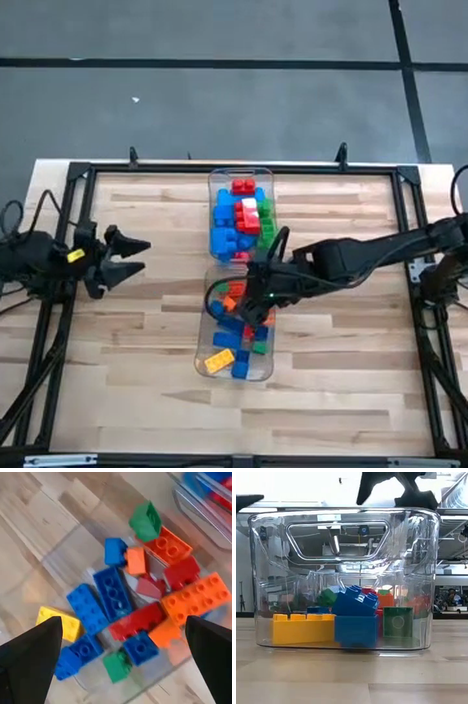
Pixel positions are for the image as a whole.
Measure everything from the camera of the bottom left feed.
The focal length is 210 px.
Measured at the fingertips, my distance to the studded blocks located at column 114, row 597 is 5.8 inches.
